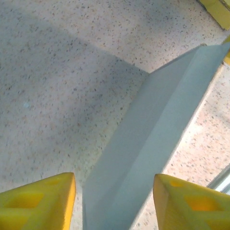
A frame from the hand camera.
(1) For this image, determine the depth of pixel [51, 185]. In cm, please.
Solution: Approximately 7.5cm.
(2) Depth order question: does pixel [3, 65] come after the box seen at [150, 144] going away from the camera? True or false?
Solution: True.
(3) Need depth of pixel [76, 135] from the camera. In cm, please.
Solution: Maybe 27.3cm.
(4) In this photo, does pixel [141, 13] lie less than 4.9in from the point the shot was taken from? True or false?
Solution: False.
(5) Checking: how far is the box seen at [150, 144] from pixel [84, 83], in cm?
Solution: Around 16.0cm, point to point.
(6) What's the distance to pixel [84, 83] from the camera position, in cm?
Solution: Looks like 27.5cm.
